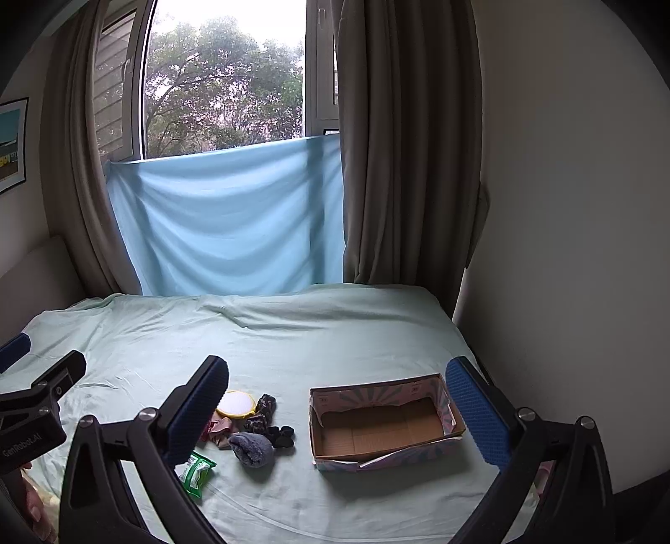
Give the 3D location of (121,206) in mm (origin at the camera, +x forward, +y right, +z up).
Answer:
(960, -1133, 416)

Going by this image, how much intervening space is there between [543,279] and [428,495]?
25.20 inches

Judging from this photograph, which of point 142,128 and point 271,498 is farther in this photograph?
point 142,128

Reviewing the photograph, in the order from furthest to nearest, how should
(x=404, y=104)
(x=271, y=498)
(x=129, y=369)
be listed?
(x=404, y=104)
(x=129, y=369)
(x=271, y=498)

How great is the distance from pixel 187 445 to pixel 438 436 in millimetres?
600

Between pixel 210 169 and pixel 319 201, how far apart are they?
528 mm

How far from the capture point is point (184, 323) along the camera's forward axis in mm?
867

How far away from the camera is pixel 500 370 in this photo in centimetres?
76.1

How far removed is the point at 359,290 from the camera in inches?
37.97

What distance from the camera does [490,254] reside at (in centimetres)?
84.0

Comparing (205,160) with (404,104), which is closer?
(404,104)

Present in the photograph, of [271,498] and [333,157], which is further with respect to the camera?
[333,157]

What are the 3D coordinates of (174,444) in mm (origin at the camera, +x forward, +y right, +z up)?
(60, -53, -52)

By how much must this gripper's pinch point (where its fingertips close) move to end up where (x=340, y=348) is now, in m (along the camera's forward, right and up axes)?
(0.651, 0.011, -0.157)

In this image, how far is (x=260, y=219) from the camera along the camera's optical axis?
111.0 centimetres

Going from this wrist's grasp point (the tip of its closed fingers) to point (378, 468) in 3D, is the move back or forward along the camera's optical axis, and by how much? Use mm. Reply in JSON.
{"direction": "forward", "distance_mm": 320}

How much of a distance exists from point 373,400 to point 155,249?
49.86 inches

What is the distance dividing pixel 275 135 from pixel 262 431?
111.1 centimetres

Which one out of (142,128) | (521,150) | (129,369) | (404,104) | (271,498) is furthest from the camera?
(142,128)

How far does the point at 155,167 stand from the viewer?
912mm

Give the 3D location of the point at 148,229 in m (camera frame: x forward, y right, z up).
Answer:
(1.057, -0.973, 0.292)

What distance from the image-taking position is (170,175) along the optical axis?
3.106 ft

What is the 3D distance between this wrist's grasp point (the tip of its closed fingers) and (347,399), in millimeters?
488

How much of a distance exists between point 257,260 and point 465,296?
975 mm

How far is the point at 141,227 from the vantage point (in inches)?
41.17

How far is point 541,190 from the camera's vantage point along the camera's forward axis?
53.2 centimetres

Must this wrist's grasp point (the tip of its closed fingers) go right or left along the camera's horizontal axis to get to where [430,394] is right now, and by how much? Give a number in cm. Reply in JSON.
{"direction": "right", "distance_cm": 23.5}
